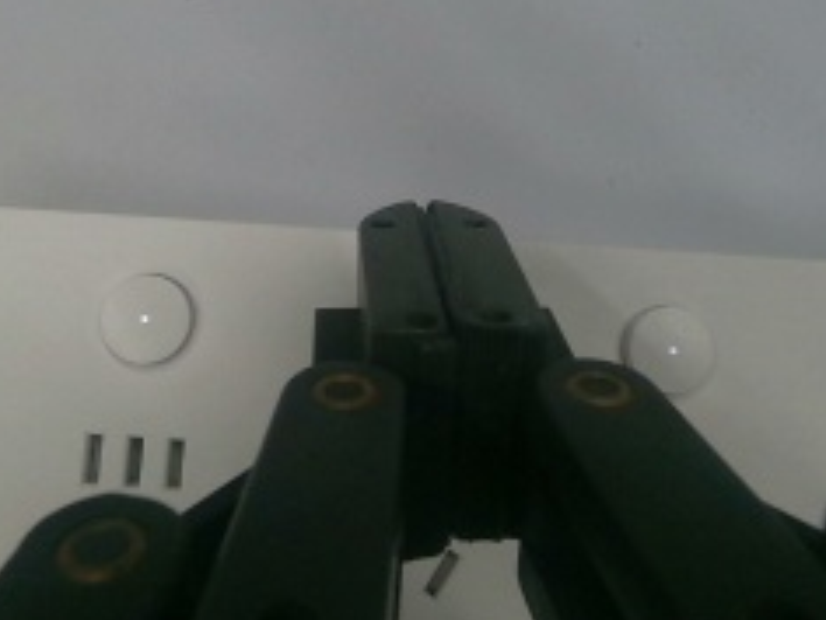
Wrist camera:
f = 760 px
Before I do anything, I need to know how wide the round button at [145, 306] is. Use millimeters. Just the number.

14

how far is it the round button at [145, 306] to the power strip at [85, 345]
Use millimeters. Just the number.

11

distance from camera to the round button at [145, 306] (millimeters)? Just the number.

120

